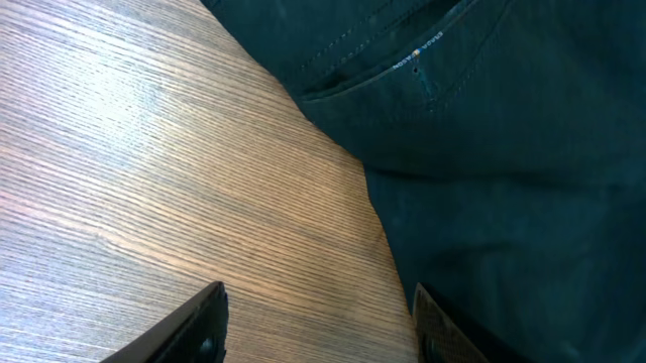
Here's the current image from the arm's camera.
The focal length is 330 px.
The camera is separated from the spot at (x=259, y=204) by 20.5 cm.
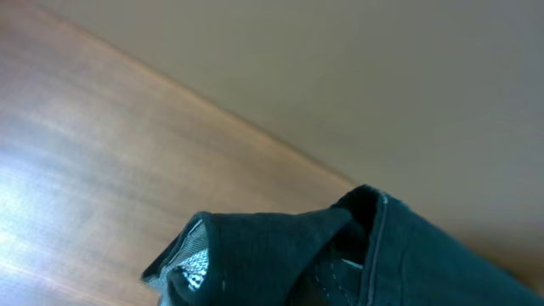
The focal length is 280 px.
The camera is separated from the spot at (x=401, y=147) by 50.4 cm.
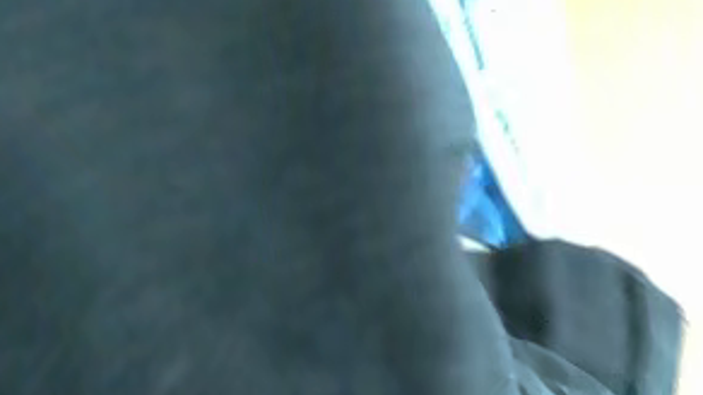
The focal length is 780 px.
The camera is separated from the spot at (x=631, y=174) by 88.4 cm.
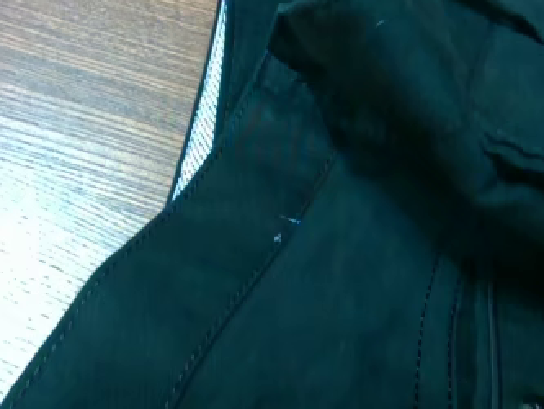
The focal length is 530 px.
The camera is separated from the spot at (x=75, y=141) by 19.3 cm.
